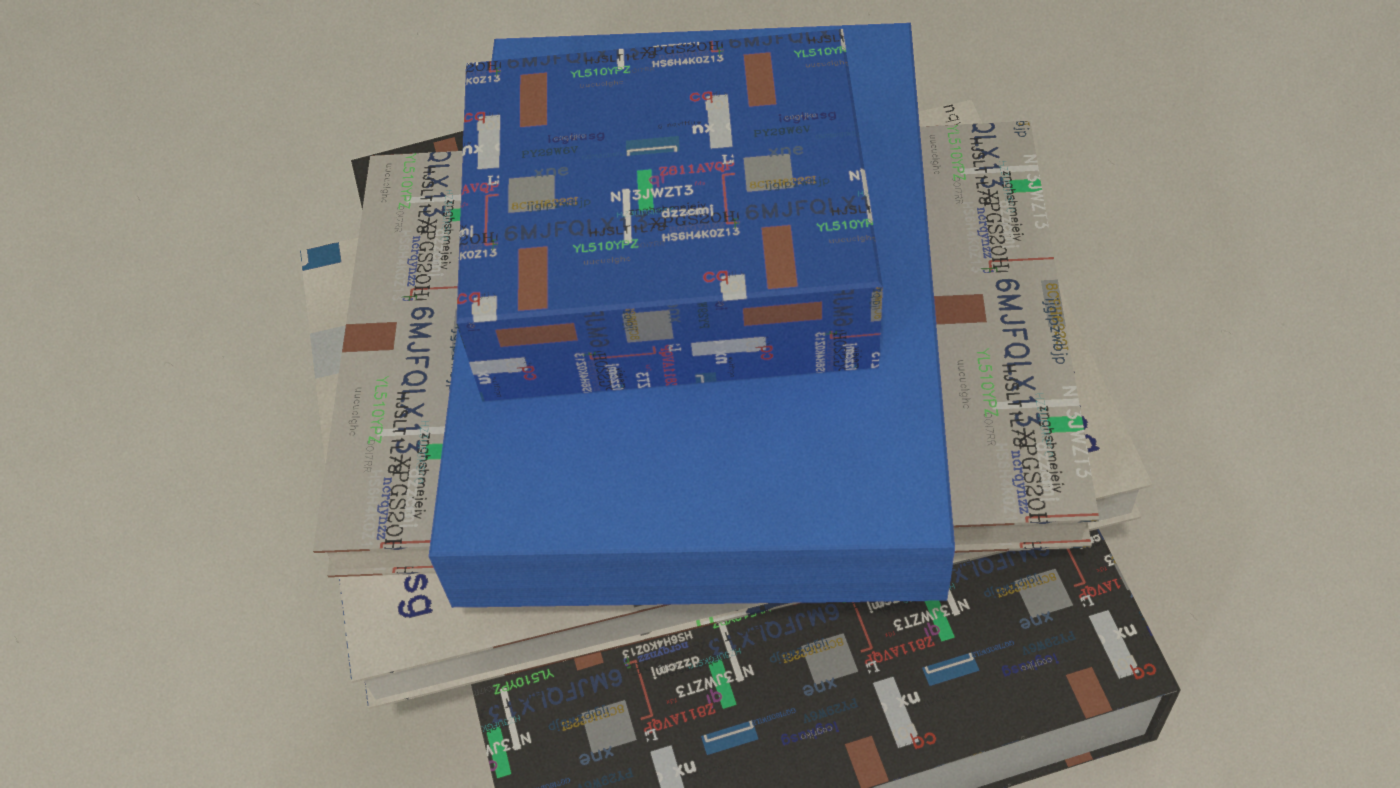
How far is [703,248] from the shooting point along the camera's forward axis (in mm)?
321

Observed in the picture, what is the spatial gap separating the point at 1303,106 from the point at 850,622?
0.244 meters

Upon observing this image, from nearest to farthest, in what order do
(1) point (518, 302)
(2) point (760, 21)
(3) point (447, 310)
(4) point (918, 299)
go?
(1) point (518, 302) → (4) point (918, 299) → (3) point (447, 310) → (2) point (760, 21)

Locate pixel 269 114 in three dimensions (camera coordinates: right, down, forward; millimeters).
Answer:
(-143, -93, 516)

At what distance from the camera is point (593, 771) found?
0.350 metres

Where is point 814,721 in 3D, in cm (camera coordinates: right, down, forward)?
(2.6, 7.4, 35.3)

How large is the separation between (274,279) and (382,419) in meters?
0.126

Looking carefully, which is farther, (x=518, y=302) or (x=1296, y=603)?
(x=1296, y=603)

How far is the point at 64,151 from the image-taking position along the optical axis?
1.684ft

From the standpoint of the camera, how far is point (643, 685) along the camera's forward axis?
1.183 ft

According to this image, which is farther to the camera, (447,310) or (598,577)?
(447,310)

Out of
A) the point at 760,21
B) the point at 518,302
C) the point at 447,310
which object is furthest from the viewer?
the point at 760,21

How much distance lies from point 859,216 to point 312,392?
0.650ft

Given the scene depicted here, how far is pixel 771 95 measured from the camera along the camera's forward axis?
344mm

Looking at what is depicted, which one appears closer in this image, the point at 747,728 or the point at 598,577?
the point at 598,577

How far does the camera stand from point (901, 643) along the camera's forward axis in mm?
362

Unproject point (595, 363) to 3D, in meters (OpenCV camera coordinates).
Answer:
(-0.022, -0.006, 0.330)

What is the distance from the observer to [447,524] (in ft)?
1.063

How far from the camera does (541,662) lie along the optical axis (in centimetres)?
36.4

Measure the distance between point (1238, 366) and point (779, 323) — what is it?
176 millimetres

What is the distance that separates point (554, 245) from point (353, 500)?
82 mm

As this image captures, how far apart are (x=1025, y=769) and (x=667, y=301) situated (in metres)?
0.150

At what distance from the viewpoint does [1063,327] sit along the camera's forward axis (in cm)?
37.3
